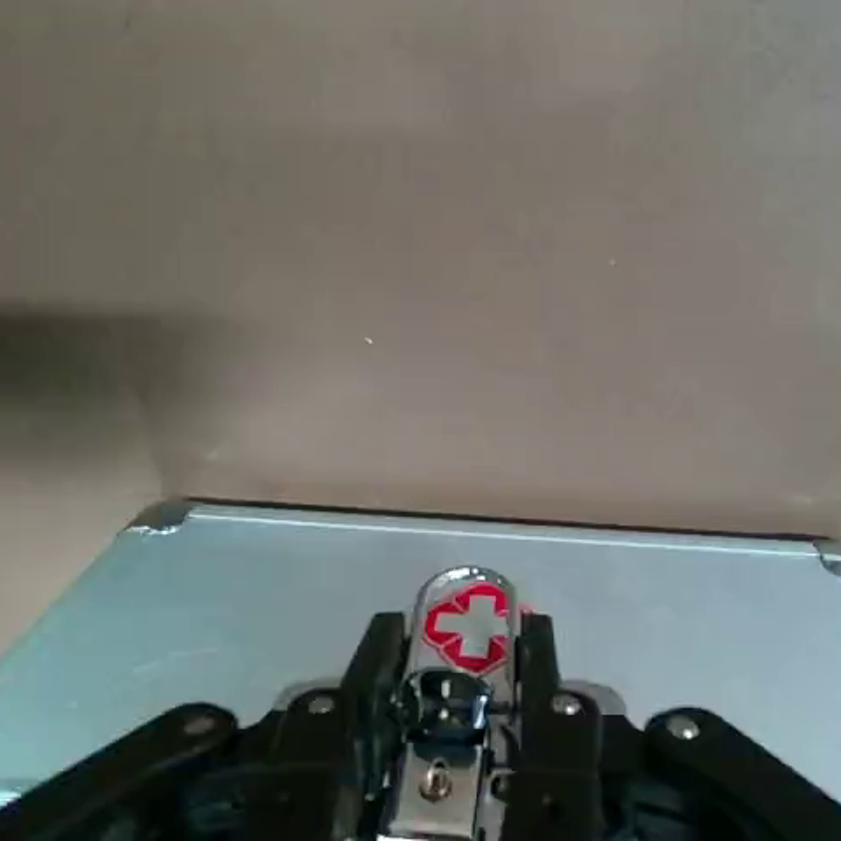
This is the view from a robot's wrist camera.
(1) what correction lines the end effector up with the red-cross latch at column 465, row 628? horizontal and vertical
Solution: Right by 0.0 cm, then up by 0.6 cm
